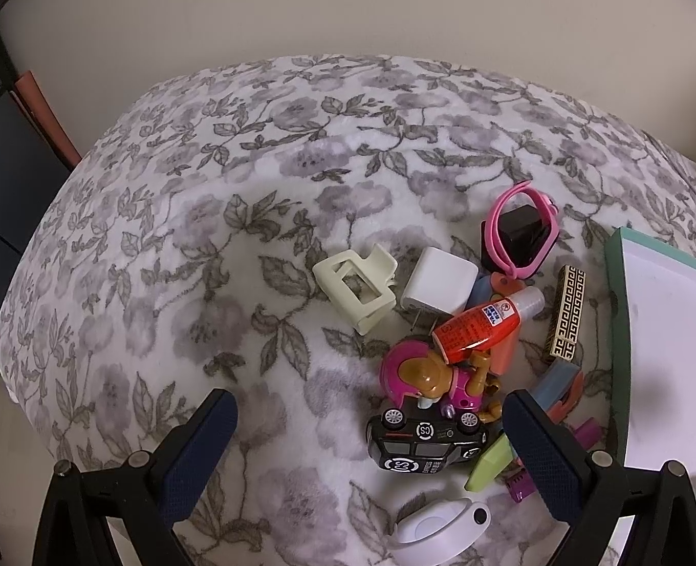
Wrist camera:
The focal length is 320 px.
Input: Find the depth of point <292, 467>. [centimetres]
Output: 18.2 centimetres.
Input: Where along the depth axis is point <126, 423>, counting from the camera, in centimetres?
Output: 20.7 centimetres.
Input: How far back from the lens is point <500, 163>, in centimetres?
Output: 27.4 centimetres.
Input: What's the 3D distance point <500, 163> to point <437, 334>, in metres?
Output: 0.206 metres.
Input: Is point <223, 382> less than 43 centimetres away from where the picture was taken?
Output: Yes.
